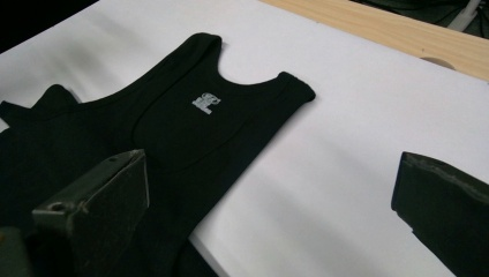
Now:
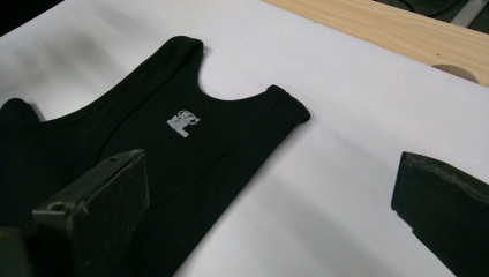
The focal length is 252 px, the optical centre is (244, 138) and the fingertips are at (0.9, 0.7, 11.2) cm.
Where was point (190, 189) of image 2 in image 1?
[215, 154]
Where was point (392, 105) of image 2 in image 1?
[384, 87]
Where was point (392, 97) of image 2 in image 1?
[384, 81]
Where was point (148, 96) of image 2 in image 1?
[174, 82]
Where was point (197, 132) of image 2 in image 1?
[219, 109]
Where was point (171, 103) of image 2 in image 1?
[195, 87]
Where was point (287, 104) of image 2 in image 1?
[295, 87]
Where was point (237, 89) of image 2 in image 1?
[252, 75]
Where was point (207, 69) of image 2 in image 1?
[225, 60]
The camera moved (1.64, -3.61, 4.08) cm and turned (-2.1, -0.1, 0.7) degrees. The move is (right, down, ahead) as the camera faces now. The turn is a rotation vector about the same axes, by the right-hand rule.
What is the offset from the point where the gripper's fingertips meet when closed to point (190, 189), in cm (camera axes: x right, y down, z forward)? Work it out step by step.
In image 1: (215, 154)
Lens distortion: small
Corrected for the turn = (215, 154) rotated by (2.1, 0.1, -0.7) degrees = (216, 145)
Disparity in y = 145 − 189 = -44 px
Pixels from centre = 145 − 138 = 7 px
Depth = (focal length × move down − pixels from centre × move ahead) / disparity = (252 × (-3.61) − 7 × 4.08) / (-44) = (-909.72 − 28.56) / (-44) = -938.28 / (-44) = 21.3 cm
Right of the camera = (x − centre x) × depth / focal length = (190 − 244) × 21.3 / 252 = -4.6 cm
Down from the camera = (y − centre y) × depth / focal length = (189 − 138) × 21.3 / 252 = 4.3 cm
Offset = (right, down, depth) − fingertips = (-4.6, 4.3, 21.3) − (0.9, 0.7, 11.2) = (-5.5, 3.6, 10.1) cm
Would the fingertips close on that exact spot? no
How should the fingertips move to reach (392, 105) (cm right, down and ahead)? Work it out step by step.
In image 1: (384, 87)
Lens distortion: small
Corrected for the turn = (384, 87) rotated by (2.1, 0.1, -0.7) degrees = (385, 76)
Disparity in y = 76 − 105 = -29 px
Pixels from centre = 76 − 138 = -62 px
Depth = (focal length × move down − pixels from centre × move ahead) / disparity = (252 × (-3.61) − (-62) × 4.08) / (-29) = (-909.72 − (-252.96)) / (-29) = -656.76 / (-29) = 22.6 cm
Right of the camera ≈ 13.4 cm
Down from the camera ≈ -3.0 cm
Offset = (right, down, depth) − fingertips = (13.4, -3.0, 22.6) − (0.9, 0.7, 11.2) = (12.5, -3.7, 11.4) cm
Would the fingertips close on that exact spot? no
